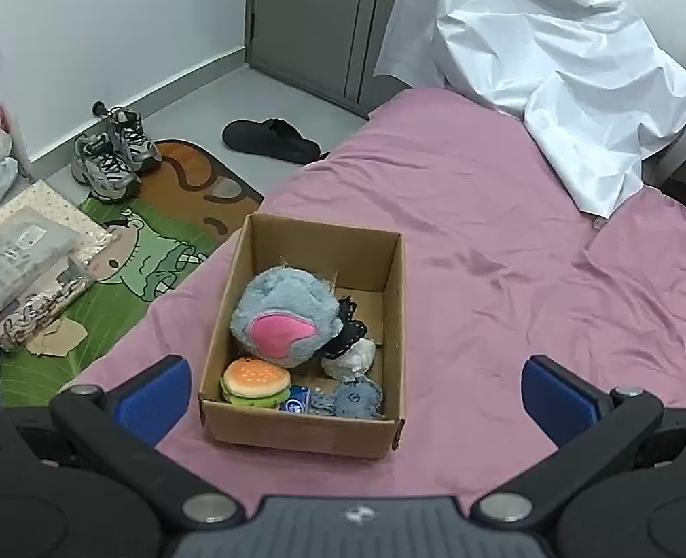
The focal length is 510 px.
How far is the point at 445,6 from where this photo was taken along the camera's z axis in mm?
746

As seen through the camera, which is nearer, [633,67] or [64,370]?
[633,67]

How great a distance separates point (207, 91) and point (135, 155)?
0.475 m

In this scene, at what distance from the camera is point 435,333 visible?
50.3 centimetres

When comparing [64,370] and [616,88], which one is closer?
[616,88]

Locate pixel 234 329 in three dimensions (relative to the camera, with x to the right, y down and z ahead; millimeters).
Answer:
(-87, 41, 400)

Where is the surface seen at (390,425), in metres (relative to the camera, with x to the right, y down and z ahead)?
(0.033, 0.103, 0.342)

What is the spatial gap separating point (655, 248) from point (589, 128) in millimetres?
282

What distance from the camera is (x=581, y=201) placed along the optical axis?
0.646 metres

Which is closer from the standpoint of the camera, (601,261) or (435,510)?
(435,510)

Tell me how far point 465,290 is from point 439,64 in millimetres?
480

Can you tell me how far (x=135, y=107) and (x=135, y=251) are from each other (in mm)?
543

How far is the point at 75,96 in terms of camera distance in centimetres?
116.3

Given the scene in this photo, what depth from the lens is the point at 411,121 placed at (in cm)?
73.8

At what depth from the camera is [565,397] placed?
0.352 feet

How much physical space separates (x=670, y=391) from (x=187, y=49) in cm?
153.1

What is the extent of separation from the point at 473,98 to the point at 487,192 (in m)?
0.235

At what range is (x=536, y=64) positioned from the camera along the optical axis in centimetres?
81.0

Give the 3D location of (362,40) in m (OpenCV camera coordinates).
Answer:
(0.054, -0.699, 1.371)

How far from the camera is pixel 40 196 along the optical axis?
1104 millimetres

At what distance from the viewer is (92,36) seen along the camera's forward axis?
3.599 feet

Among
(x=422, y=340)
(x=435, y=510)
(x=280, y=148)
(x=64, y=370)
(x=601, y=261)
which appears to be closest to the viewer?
(x=435, y=510)

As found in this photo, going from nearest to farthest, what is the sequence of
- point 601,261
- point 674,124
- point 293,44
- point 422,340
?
point 422,340 → point 601,261 → point 674,124 → point 293,44
